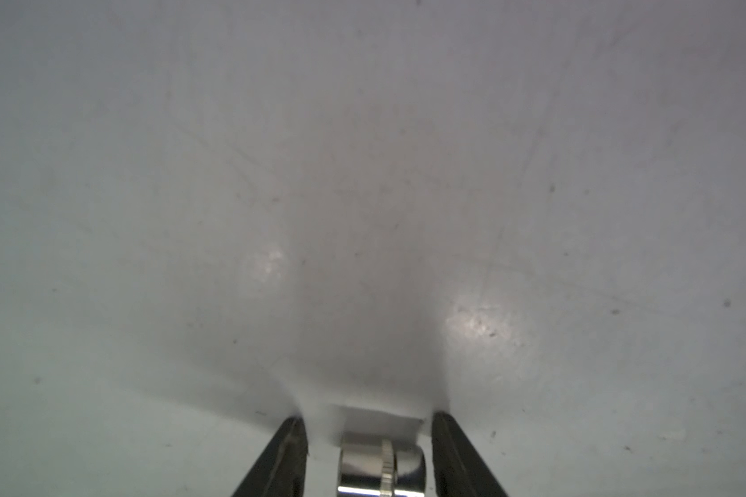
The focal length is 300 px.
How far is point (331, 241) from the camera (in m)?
0.068
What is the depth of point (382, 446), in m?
0.095
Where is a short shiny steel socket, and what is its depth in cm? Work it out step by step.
Location: (380, 466)
Opposite edges: (339, 465), (425, 476)
Apparent size = sqrt((425 - 339)^2 + (476 - 465)^2) = 87 px
Actual size: about 2.7 cm
Distance from the camera = focal length * actual size / apparent size = 300 * 2.7 / 87 = 9.3 cm
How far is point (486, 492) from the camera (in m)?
0.062
